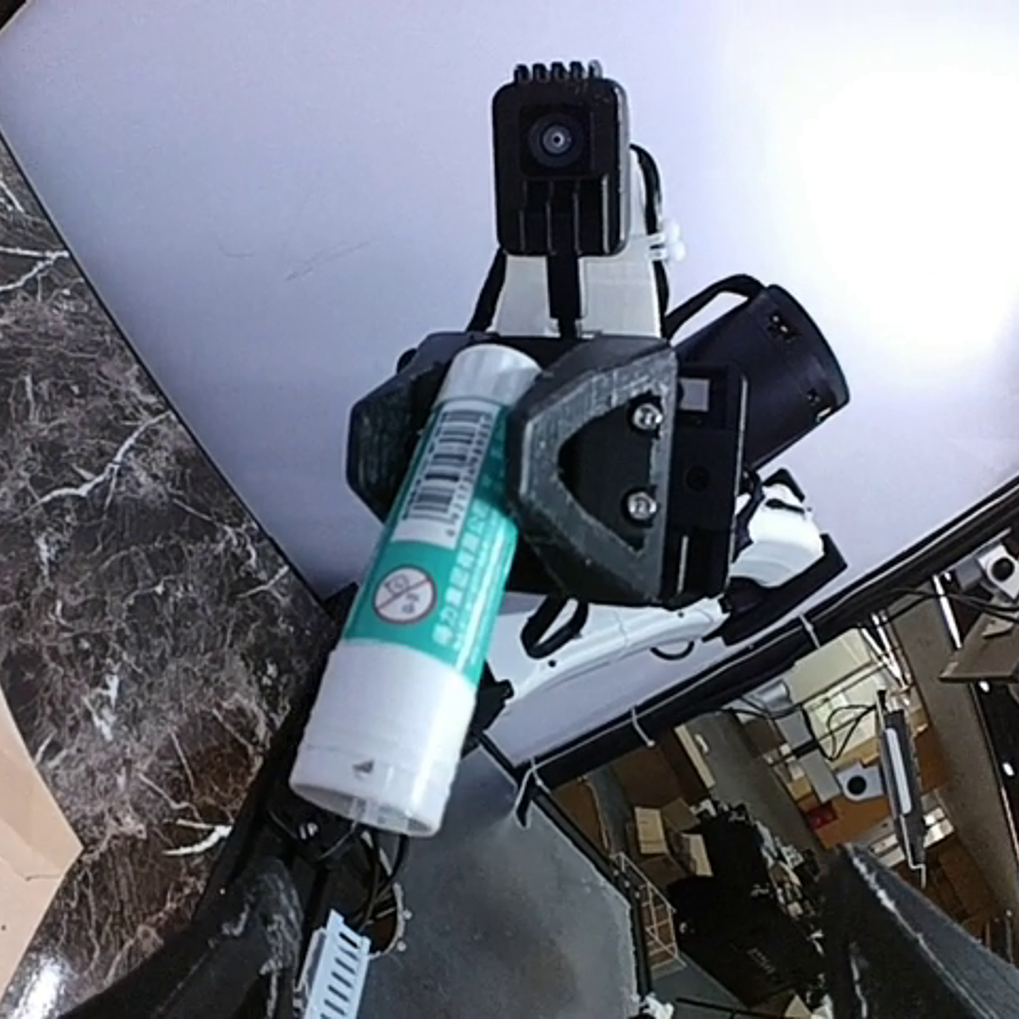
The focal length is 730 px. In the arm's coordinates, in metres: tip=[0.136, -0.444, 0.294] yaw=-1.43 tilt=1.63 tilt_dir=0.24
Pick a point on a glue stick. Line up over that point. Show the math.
Glue stick: at (378, 754)
Where the gripper would land: left of the picture
Gap right in the picture ≈ -0.025 m (measured parallel to the ground, though from here the point appears right of the landing spot)
Gap up in the picture ≈ 0.019 m
Picture right, in the arm's axes = (cos(yaw), sin(yaw)) = (cos(-1.43), sin(-1.43)) = (0.140, -0.990)
Picture up, in the arm's axes = (-sin(yaw), cos(yaw)) = (0.990, 0.140)
Move = gap right × picture right + gap up × picture up = -0.025 × (0.140, -0.990) + 0.019 × (0.990, 0.140) = (0.015, 0.027) m
Target = tip + move = (0.136, -0.444) + (0.015, 0.027) = (0.151, -0.417) m
Length of the move = √(0.015² + 0.027²) = 0.031 m
Lined up before moving (within 0.02 m)? 0.031 ≥ 0.02, so no
